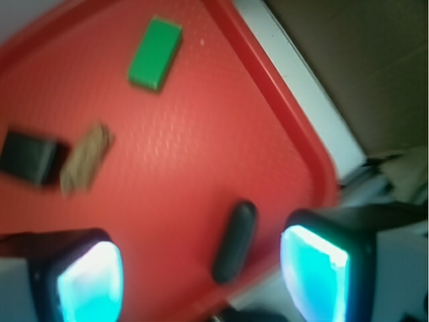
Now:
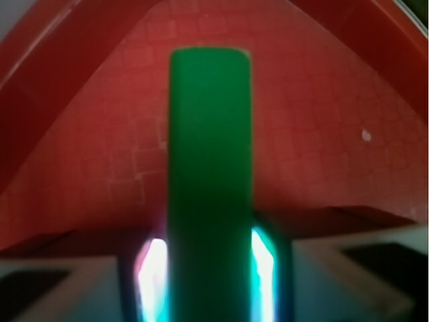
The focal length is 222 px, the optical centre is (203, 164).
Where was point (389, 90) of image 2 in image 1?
[219, 34]
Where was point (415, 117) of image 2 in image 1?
[228, 46]
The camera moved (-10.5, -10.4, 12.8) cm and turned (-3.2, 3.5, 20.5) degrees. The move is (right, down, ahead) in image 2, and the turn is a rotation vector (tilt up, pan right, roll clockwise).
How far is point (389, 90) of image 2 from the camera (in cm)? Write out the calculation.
Same point in image 1: (219, 34)
Lens distortion: too large to triangulate
Depth by eye ≈ 6.8 cm
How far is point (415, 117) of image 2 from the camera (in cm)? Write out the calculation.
Same point in image 1: (228, 46)
Lens distortion: too large to triangulate
Depth by eye ≈ 6.9 cm
